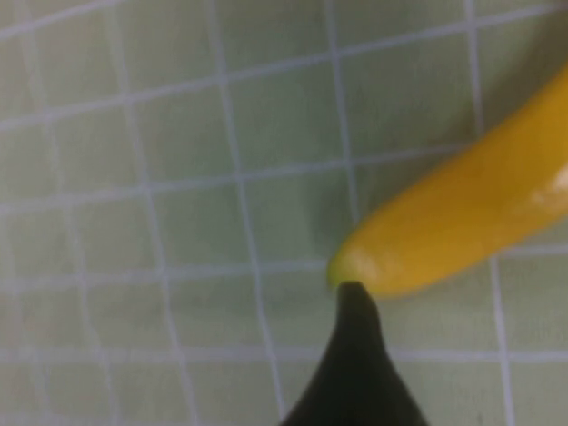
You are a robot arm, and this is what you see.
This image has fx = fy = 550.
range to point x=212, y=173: 8.0 inches.
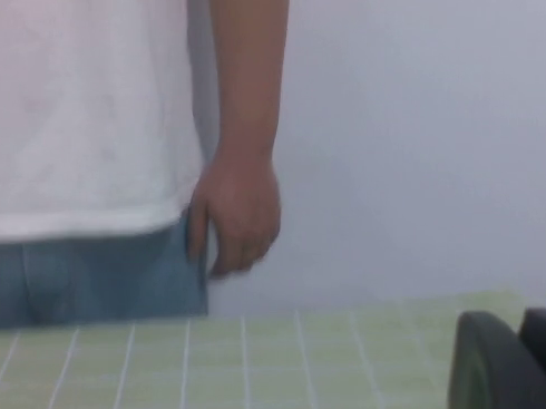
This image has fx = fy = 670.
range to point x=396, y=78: 29.8 inches.
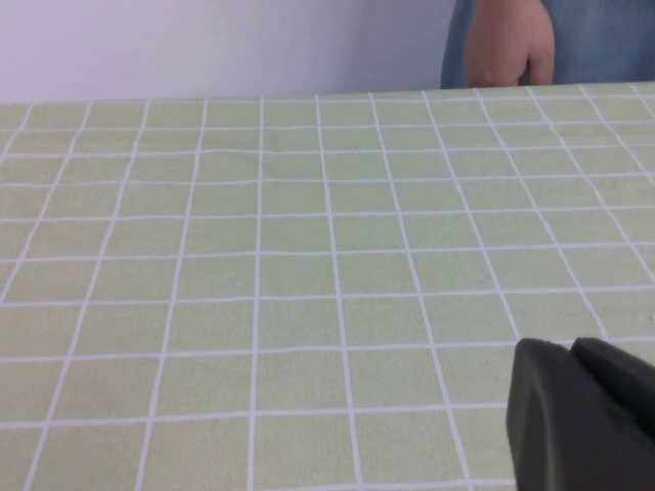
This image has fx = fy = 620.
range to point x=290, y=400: 13.3 inches.
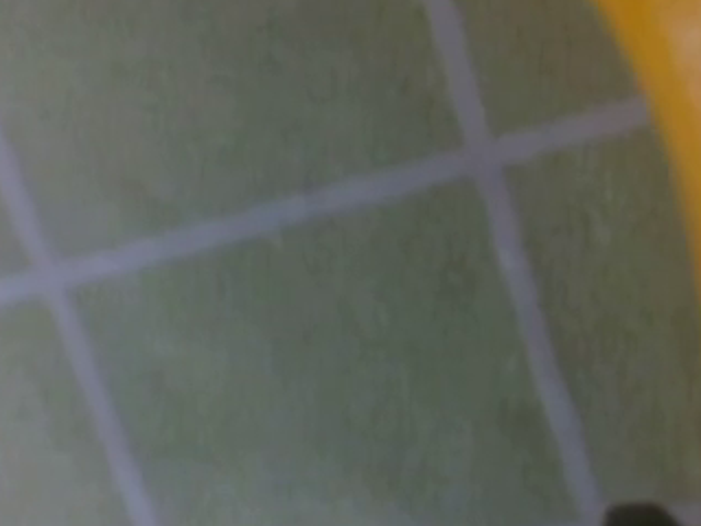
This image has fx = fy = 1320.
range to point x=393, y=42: 5.4 inches.
